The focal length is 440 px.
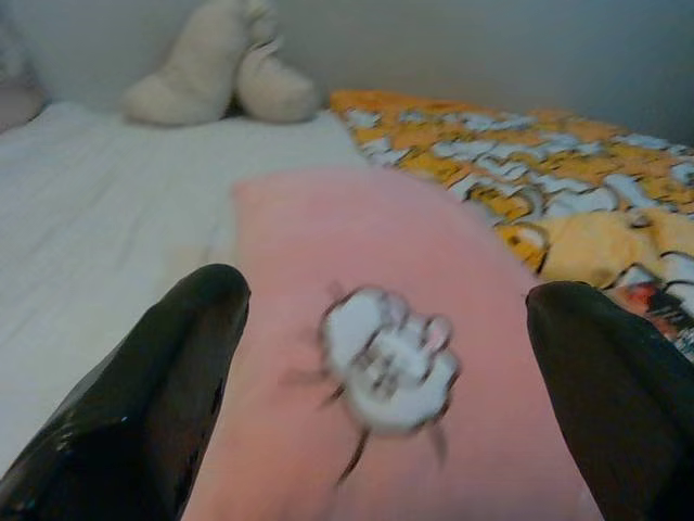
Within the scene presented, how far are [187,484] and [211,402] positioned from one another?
0.015 m

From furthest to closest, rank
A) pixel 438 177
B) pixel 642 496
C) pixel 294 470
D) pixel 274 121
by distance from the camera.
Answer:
pixel 274 121 > pixel 438 177 > pixel 294 470 > pixel 642 496

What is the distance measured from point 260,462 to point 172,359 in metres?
0.138

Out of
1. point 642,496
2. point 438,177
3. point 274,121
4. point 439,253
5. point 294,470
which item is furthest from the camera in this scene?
point 274,121

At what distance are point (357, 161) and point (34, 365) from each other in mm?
621

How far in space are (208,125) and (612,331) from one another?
104.5 centimetres

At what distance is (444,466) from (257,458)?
79mm

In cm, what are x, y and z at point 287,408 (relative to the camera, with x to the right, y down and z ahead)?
(-2.9, 6.6, 20.0)

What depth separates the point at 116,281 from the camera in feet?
1.554

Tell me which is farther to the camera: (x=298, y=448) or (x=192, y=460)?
(x=298, y=448)

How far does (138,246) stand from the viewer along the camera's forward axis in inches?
21.21

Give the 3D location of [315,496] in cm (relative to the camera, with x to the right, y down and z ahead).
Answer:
(-1.5, 9.4, 17.7)

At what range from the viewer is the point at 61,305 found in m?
0.431

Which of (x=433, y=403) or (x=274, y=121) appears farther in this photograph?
(x=274, y=121)

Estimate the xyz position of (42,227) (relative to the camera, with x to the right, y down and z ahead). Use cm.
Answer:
(-39.8, -4.3, 57.0)

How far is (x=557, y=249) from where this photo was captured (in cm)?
47.5

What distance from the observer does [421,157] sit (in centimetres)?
83.9

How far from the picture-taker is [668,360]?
6.7 cm

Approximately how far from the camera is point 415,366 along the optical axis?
0.214 metres

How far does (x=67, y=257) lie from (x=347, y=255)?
0.396 meters

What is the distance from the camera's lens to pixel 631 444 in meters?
0.067

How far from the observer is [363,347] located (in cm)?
22.0

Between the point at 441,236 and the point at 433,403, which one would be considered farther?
the point at 441,236
